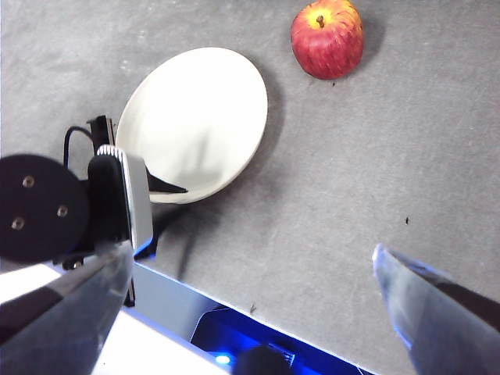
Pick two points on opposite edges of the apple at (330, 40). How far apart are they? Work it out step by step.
Actual size ≈ 7.0 cm
Opposite edges: (291, 40), (363, 40)
Apparent size = 363 - 291 = 72 px
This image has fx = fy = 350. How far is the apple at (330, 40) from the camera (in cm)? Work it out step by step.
Depth = focal length * actual size / apparent size = 350 * 7.0 / 72 = 34.0 cm
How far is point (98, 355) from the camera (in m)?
0.107
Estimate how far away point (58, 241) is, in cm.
20.9
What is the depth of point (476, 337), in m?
0.083
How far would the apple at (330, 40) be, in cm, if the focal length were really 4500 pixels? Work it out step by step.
Depth = focal length * actual size / apparent size = 4500 * 7.0 / 72 = 437.5 cm
